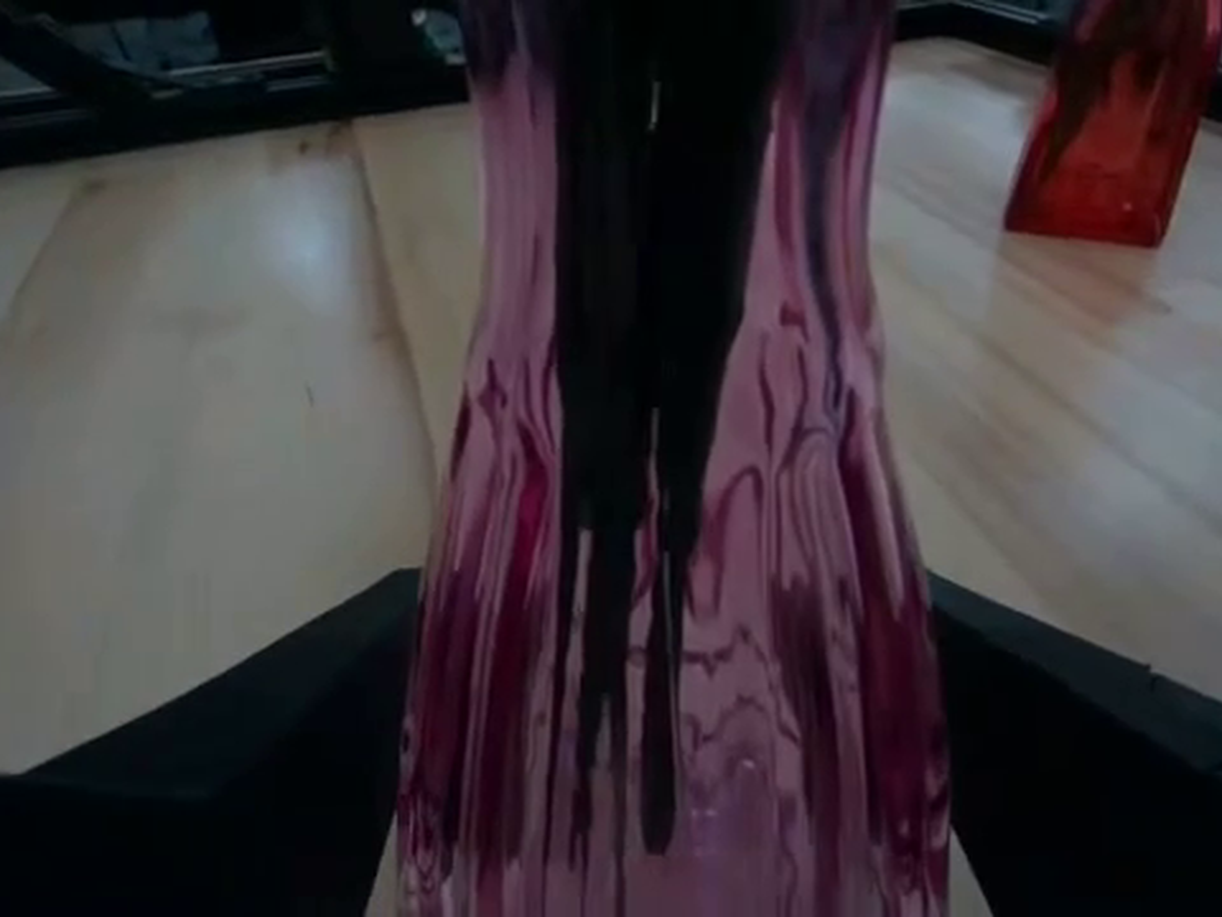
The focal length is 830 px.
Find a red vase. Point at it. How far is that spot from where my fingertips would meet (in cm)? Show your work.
Where the fingertips would meet: pixel (668, 603), depth: about 10.9 cm
Red vase: pixel (1136, 62), depth: about 26.5 cm
Forward = object depth - fingertip depth = 26.5 - 10.9 = 15.6 cm
Right of the fingertips: about 16.8 cm
Down from the fingertips: about -14.9 cm
Total distance = sqrt(forward^2 + right^2 + down^2) = sqrt(15.6^2 + 16.8^2 + (-14.9)^2) = 27.3 cm
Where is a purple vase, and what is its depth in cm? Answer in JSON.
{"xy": [678, 742], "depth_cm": 7.6}
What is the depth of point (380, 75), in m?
0.458
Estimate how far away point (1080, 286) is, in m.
0.266
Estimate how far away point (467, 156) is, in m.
0.396
